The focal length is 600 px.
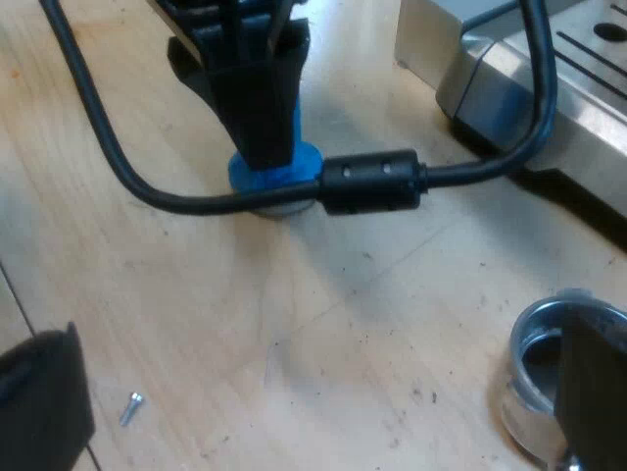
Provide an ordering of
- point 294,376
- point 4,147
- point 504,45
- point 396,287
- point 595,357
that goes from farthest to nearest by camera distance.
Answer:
point 4,147
point 504,45
point 396,287
point 294,376
point 595,357

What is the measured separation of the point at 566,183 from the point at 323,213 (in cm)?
12.3

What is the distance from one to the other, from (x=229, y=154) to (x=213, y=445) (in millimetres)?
166

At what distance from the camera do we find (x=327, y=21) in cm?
42.5

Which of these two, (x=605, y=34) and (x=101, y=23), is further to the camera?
(x=101, y=23)

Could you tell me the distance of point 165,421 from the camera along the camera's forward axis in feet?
0.795

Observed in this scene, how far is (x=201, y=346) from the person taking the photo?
263mm

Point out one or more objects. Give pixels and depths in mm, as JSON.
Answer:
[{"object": "small screw", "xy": [131, 407], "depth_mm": 246}, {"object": "espresso machine", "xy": [582, 110], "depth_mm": 283}, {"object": "metal holder", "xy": [534, 364], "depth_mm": 246}, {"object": "tamper", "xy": [299, 164], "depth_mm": 304}]

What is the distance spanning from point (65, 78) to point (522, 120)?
0.905ft

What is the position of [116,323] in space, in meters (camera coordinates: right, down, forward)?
(-0.092, 0.035, 0.270)

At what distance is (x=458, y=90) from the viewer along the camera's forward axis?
0.328 metres

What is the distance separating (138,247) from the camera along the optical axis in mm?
297

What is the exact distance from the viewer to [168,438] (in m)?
0.238

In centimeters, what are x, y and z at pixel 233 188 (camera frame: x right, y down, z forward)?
(-4.7, -3.0, 31.5)

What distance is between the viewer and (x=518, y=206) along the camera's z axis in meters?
0.317

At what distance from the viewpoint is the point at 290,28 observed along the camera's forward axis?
23.1 cm

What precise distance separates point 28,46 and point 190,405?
0.940ft

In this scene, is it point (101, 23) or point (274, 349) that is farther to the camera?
point (101, 23)
